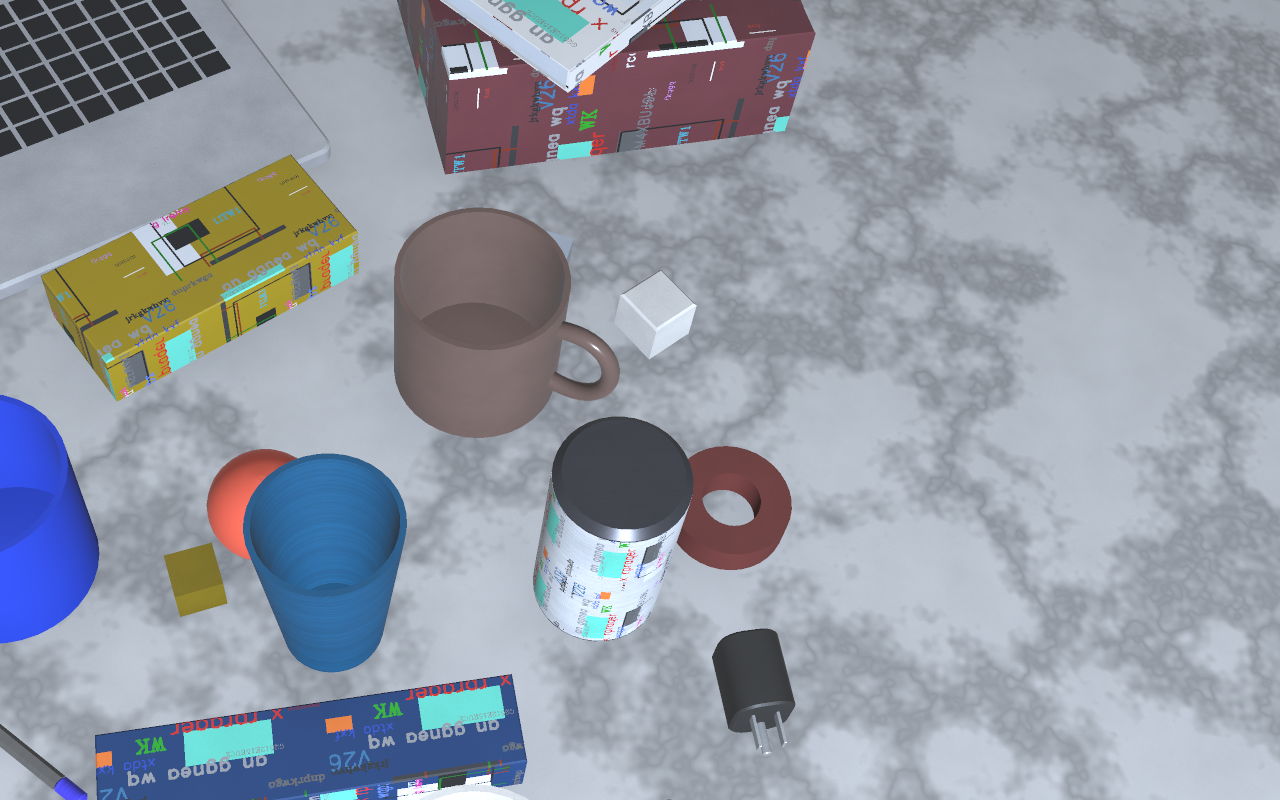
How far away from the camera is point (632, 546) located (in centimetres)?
70.0

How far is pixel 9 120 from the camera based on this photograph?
0.906 m

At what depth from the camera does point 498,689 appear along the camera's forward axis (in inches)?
29.07

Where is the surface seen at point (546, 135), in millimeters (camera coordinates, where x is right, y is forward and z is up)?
(-57, 938, 161)

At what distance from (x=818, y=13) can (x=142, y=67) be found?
44.8cm

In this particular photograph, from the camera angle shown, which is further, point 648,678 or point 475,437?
point 475,437

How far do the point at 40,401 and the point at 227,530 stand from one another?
0.150 metres

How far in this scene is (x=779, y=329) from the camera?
91.6 centimetres

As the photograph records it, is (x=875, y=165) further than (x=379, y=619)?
Yes

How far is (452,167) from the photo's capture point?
0.939 metres

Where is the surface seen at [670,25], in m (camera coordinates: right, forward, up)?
(0.018, 0.913, 0.222)

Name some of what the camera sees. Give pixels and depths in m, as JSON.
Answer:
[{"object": "box", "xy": [202, 275], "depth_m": 0.834}]

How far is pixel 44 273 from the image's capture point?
0.858m

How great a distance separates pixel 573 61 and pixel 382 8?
208 mm

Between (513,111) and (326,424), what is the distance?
0.718ft

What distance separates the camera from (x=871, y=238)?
963 mm

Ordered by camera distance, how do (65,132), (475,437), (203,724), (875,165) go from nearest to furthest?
(203,724) < (475,437) < (65,132) < (875,165)

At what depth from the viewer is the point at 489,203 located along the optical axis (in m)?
0.937
